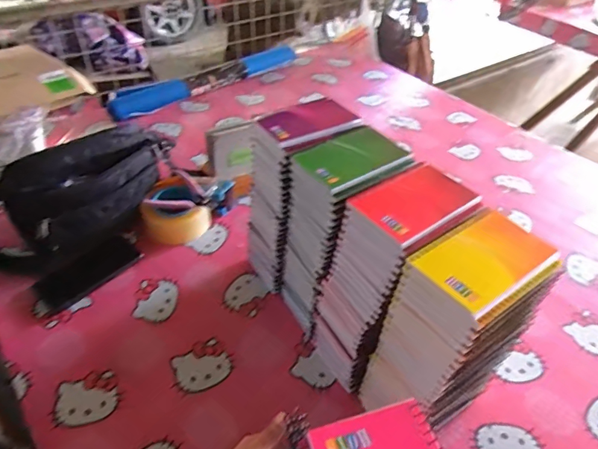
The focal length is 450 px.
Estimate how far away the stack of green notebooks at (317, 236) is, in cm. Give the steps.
Edges: (409, 150), (300, 327)
Physical size parallel to the image plane ≈ 29.5 cm
Size in pixels = √((409 - 300)² + (327 - 150)²) = 208 px
Depth = focal length · physical size / size in pixels = 450 · 29.5 / 208 = 63.8 cm
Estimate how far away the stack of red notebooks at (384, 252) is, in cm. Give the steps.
Edges: (441, 171), (318, 354)
Physical size parallel to the image plane ≈ 28.4 cm
Size in pixels = √((441 - 318)² + (354 - 171)²) = 220 px
Depth = focal length · physical size / size in pixels = 450 · 28.4 / 220 = 58.1 cm
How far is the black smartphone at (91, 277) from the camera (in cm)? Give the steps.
Edges: (40, 300), (135, 244)
Physical size parallel to the image plane ≈ 18.6 cm
Size in pixels = √((135 - 40)² + (300 - 244)²) = 110 px
Depth = focal length · physical size / size in pixels = 450 · 18.6 / 110 = 76.1 cm
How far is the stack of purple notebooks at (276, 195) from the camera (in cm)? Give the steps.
Edges: (339, 104), (256, 272)
Physical size parallel to the image plane ≈ 28.7 cm
Size in pixels = √((339 - 256)² + (272 - 104)²) = 187 px
Depth = focal length · physical size / size in pixels = 450 · 28.7 / 187 = 69.1 cm
